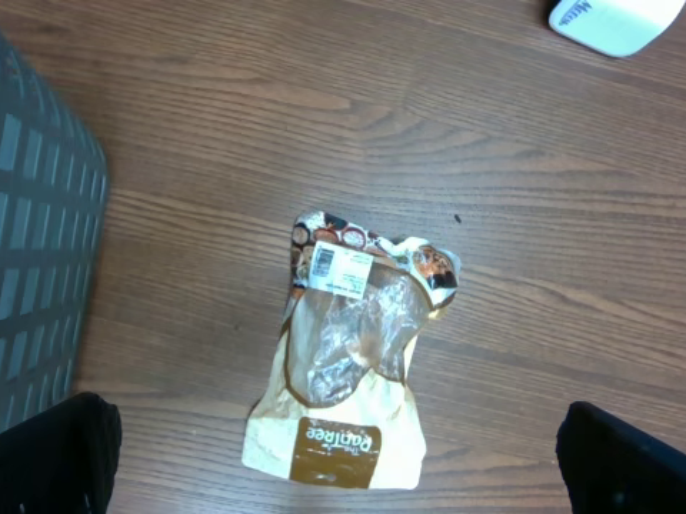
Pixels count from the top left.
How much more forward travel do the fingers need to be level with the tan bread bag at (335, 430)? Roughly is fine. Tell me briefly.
20 cm forward.

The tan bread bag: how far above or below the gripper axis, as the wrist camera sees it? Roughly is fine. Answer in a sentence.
Moving 22 cm down aligns it.

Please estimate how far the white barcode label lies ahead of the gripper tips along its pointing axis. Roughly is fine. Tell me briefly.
Something like 27 cm.

